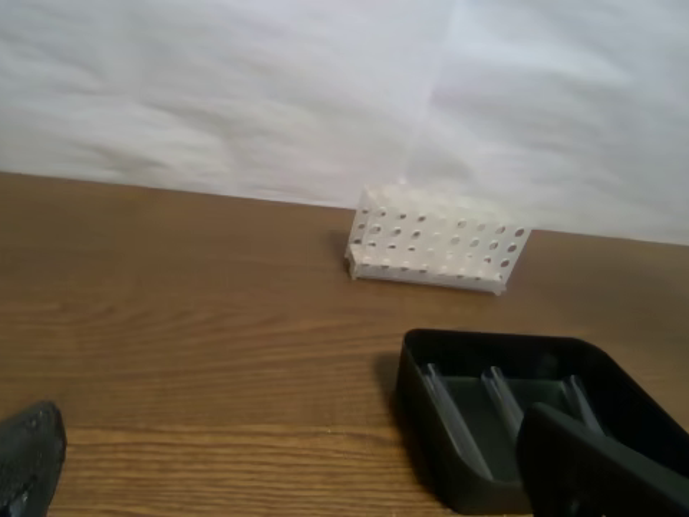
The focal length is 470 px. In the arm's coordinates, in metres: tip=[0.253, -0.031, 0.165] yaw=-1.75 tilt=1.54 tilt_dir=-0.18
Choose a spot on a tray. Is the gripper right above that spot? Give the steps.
Tray: at (478, 408)
Going straight down, the gripper lands: below the picture
Offset right in the picture ≈ 0.173 m
Offset up in the picture ≈ 0.199 m
Picture right, in the arm's axes = (cos(yaw), sin(yaw)) = (cos(-1.75), sin(-1.75)) = (-0.178, -0.984)
Picture up, in the arm's axes = (-sin(yaw), cos(yaw)) = (0.984, -0.178)
Move = offset right * picture right + offset up * picture up = 0.173 * (-0.178, -0.984) + 0.199 * (0.984, -0.178) = (0.165, -0.206) m
Goal = tip + move = (0.253, -0.031) + (0.165, -0.206) = (0.418, -0.237) m
Distance to move = sqrt(0.165^2 + (-0.206)^2) = 0.264 m
Lined up (within 0.02 m)? 0.264 >= 0.02, so no
